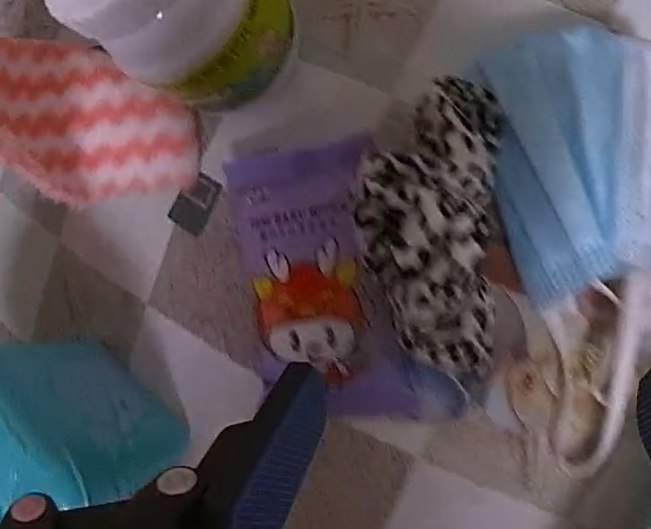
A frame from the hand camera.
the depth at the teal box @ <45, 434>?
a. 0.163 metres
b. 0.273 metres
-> a. 0.163 metres
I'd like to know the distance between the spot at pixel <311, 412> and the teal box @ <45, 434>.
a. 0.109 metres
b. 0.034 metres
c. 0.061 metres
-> a. 0.109 metres
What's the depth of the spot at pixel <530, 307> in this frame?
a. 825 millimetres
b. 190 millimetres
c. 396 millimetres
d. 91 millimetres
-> b. 190 millimetres
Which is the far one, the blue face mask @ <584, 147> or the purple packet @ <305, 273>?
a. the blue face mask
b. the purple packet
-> b. the purple packet
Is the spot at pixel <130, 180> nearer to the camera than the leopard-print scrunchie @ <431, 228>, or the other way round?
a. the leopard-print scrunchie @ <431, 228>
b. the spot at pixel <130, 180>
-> a. the leopard-print scrunchie @ <431, 228>
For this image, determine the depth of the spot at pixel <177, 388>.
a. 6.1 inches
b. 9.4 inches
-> b. 9.4 inches
